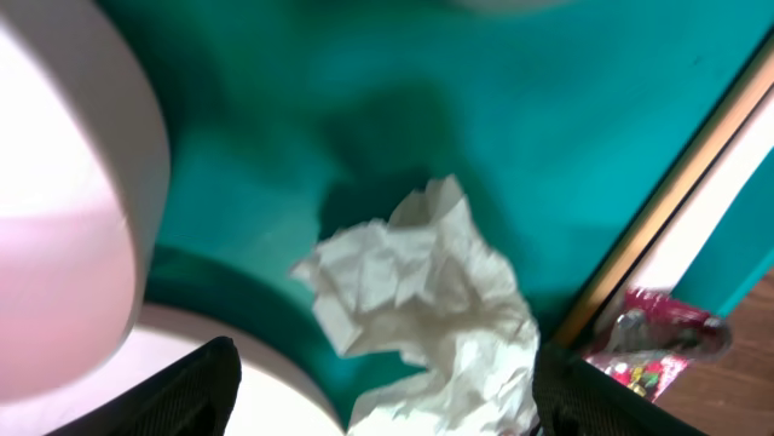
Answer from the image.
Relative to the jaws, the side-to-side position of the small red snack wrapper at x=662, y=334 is 0.098 meters to the right.
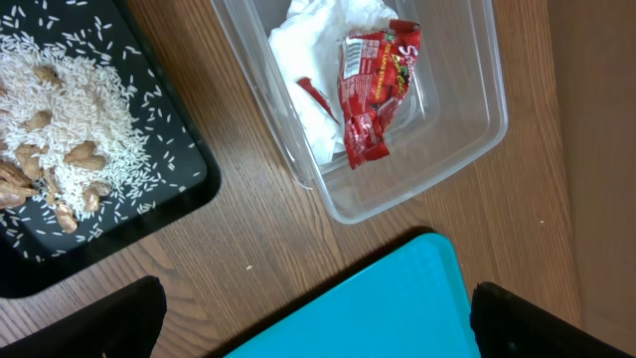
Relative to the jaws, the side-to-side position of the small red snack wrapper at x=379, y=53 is 0.049 meters to the right.
